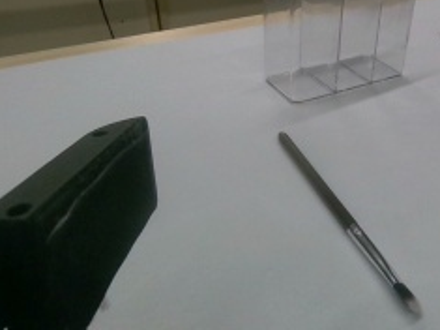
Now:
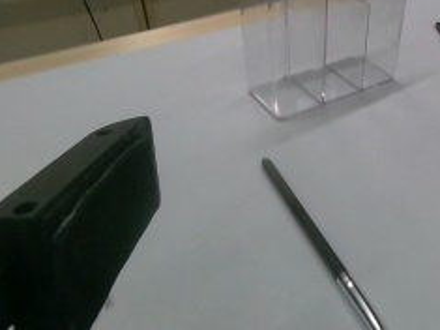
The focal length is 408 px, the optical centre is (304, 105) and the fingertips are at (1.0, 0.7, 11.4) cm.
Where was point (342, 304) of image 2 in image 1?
[352, 250]
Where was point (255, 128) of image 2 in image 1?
[271, 110]
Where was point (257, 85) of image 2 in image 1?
[274, 74]
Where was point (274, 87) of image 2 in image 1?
[290, 76]
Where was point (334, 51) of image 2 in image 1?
[347, 48]
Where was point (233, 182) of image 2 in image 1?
[251, 152]
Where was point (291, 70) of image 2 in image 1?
[306, 63]
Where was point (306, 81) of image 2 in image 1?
[320, 73]
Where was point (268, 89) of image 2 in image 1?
[285, 78]
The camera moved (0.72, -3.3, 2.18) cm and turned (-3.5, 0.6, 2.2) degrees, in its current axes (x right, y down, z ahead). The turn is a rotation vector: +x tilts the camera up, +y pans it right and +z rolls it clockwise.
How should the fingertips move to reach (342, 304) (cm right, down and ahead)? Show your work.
Same point in image 1: (352, 250)
Lens distortion: small
With the camera's turn undone = (352, 250) rotated by (3.5, -0.6, -2.2) degrees = (352, 221)
Disparity in y = 221 - 304 = -83 px
Pixels from centre = 221 - 105 = 116 px
Depth = (focal length · move down - pixels from centre · move ahead) / disparity = (408 · (-3.3) - 116 · 2.18) / (-83) = (-1346.4 - 252.88) / (-83) = -1599.28 / (-83) = 19.3 cm
Right of the camera = (x - centre x) · depth / focal length = (342 - 304) · 19.3 / 408 = 1.8 cm
Down from the camera = (y - centre y) · depth / focal length = (304 - 105) · 19.3 / 408 = 9.4 cm
From the fingertips = (right, down, depth) - fingertips = (1.8, 9.4, 19.3) - (1.0, 0.7, 11.4) = (0.8, 8.7, 7.9) cm
Is that point where the fingertips would close? no
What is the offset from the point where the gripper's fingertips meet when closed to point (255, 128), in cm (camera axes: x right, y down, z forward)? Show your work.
Same point in image 1: (271, 110)
Lens distortion: small
With the camera's turn undone = (271, 110) rotated by (3.5, -0.6, -2.2) degrees = (266, 86)
Disparity in y = 86 - 128 = -42 px
Pixels from centre = 86 - 105 = -19 px
Depth = (focal length · move down - pixels from centre · move ahead) / disparity = (408 · (-3.3) - (-19) · 2.18) / (-42) = (-1346.4 - (-41.42)) / (-42) = -1304.98 / (-42) = 31.1 cm
Right of the camera = (x - centre x) · depth / focal length = (255 - 304) · 31.1 / 408 = -3.7 cm
Down from the camera = (y - centre y) · depth / focal length = (128 - 105) · 31.1 / 408 = 1.8 cm
From the fingertips = (right, down, depth) - fingertips = (-3.7, 1.8, 31.1) - (1.0, 0.7, 11.4) = (-4.7, 1.1, 19.7) cm
Is that point where the fingertips would close? no
